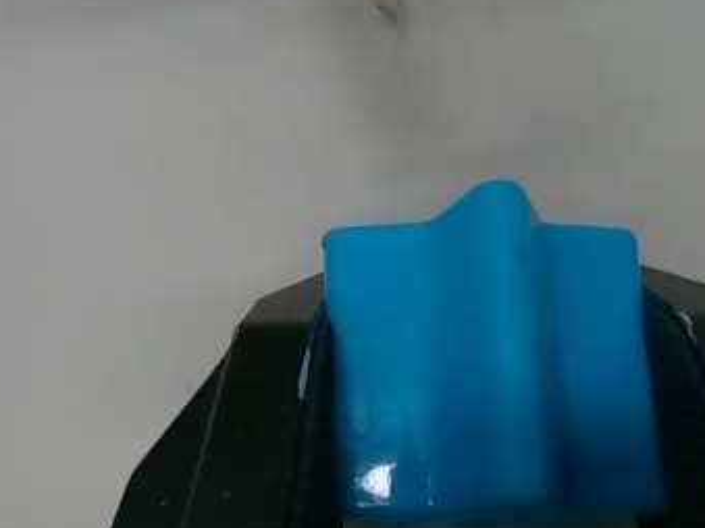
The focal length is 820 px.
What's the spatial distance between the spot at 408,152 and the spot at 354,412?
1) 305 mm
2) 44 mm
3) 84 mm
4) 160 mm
2
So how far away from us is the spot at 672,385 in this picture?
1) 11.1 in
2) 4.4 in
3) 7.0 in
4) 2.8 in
4
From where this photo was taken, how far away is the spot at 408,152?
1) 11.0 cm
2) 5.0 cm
1
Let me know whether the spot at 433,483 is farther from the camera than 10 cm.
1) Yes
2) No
2
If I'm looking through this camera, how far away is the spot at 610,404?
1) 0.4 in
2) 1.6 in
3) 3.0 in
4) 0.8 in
3
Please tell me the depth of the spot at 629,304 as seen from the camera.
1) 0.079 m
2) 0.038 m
1
